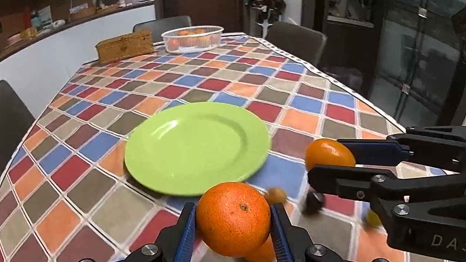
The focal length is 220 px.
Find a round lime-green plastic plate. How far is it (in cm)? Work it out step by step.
Pixel: (190, 148)
Edges: (127, 170), (265, 124)
Apparent size = √((265 - 127)² + (170 - 124)²) = 145 px
Actual size ≈ 21.6 cm
Depth = focal length · actual size / apparent size = 220 · 21.6 / 145 = 32.8 cm
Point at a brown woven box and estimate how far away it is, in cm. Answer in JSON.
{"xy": [138, 43], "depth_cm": 80.7}
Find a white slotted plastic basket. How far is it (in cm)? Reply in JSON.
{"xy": [190, 43], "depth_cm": 77.7}
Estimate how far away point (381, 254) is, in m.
0.191
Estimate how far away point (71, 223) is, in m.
0.226
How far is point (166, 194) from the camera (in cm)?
27.0
